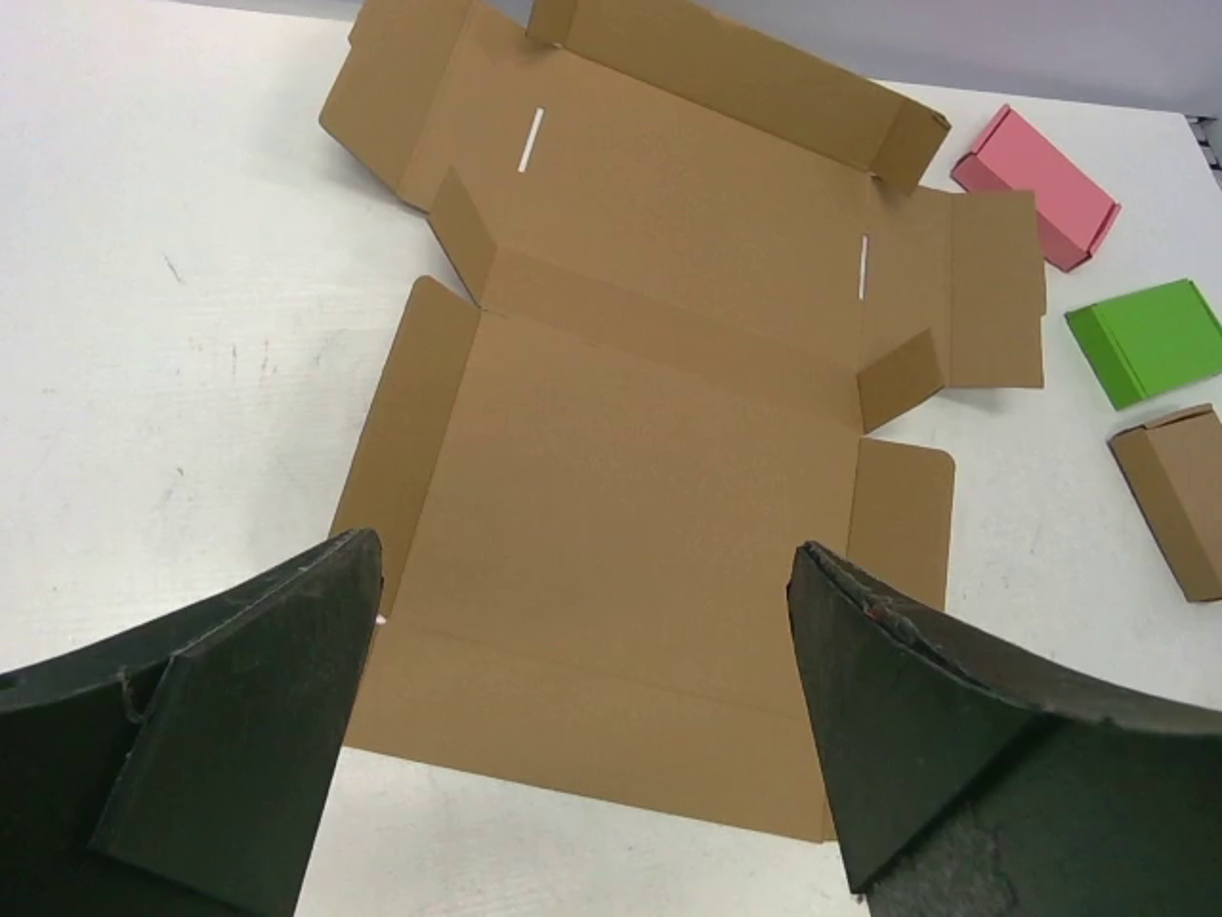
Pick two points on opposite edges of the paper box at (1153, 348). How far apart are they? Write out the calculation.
Actual size ≈ 8.2 cm
Endpoints: (1134, 295), (1168, 391)
Apparent size = √((1168 − 1134)² + (391 − 295)²) = 102 px
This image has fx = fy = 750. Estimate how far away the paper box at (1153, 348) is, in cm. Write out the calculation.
Distance from the camera = focal length × actual size / apparent size = 750 × 8.2 / 102 = 60.3 cm
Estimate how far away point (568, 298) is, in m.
0.47
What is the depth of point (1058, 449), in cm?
54.6
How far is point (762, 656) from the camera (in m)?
0.43
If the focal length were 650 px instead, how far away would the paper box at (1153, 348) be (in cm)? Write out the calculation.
Distance from the camera = focal length × actual size / apparent size = 650 × 8.2 / 102 = 52.3 cm
